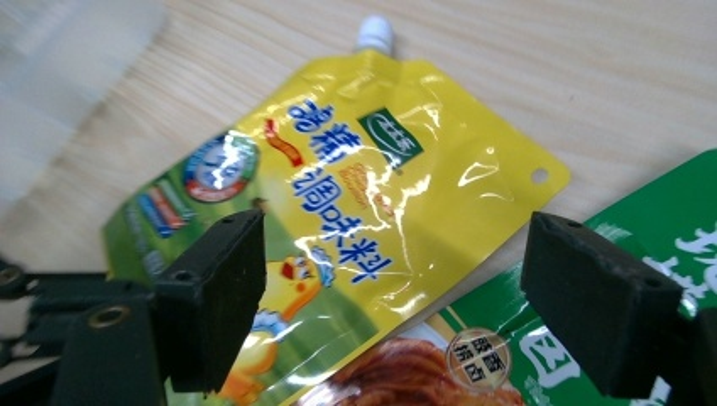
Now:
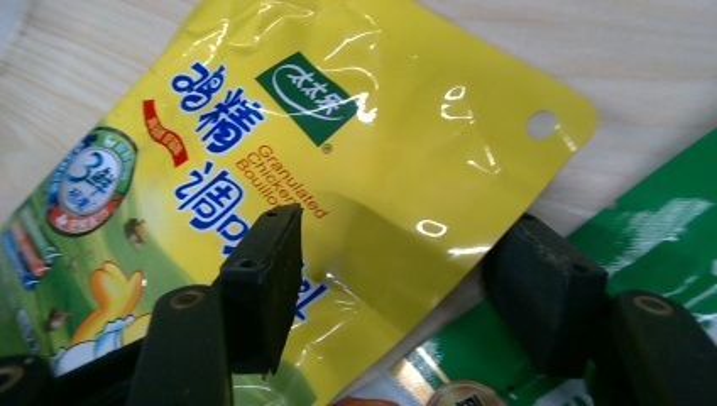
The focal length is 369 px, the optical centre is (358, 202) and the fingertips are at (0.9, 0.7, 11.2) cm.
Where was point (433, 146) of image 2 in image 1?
[471, 181]
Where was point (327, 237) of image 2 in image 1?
[394, 228]
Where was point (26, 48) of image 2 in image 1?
[152, 60]
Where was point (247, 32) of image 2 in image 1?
[351, 89]
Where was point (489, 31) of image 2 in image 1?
[508, 114]
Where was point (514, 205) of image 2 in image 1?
[518, 220]
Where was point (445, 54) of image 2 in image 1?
[482, 126]
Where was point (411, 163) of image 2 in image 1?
[456, 189]
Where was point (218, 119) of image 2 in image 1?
[328, 141]
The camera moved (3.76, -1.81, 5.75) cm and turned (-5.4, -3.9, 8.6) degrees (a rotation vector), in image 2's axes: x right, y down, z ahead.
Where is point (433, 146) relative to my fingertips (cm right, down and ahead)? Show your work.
Same point in image 1: (471, 181)
Lens distortion: small
Corrected for the turn = (471, 181) rotated by (5.4, 3.9, -8.6) degrees = (493, 126)
Parallax in x = 493 - 433 = 60 px
Pixels from centre = 493 - 358 = 135 px
Depth = (focal length × move right - pixels from centre × move ahead) / parallax = (369 × 3.76 - 135 × 5.75) / 60 = (1387.44 - 776.25) / 60 = 611.19 / 60 = 10.2 cm
Right of the camera = (x - centre x) × depth / focal length = (433 - 358) × 10.2 / 369 = 2.1 cm
Down from the camera = (y - centre y) × depth / focal length = (146 - 202) × 10.2 / 369 = -1.5 cm
From the fingertips = (right, down, depth) - fingertips = (2.1, -1.5, 10.2) - (0.9, 0.7, 11.2) = (1.2, -2.2, -1.0) cm
Between the fingers? no
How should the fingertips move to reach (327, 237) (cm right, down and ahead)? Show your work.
Same point in image 1: (394, 228)
Lens distortion: small
Corrected for the turn = (394, 228) rotated by (5.4, 3.9, -8.6) degrees = (420, 186)
Parallax in x = 420 - 327 = 93 px
Pixels from centre = 420 - 358 = 62 px
Depth = (focal length × move right - pixels from centre × move ahead) / parallax = (369 × 3.76 - 62 × 5.75) / 93 = (1387.44 - 356.5) / 93 = 1030.94 / 93 = 11.1 cm
Right of the camera = (x - centre x) × depth / focal length = (327 - 358) × 11.1 / 369 = -0.9 cm
Down from the camera = (y - centre y) × depth / focal length = (237 - 202) × 11.1 / 369 = 1.1 cm
From the fingertips = (right, down, depth) - fingertips = (-0.9, 1.1, 11.1) - (0.9, 0.7, 11.2) = (-1.8, 0.4, -0.1) cm
Between the fingers? yes
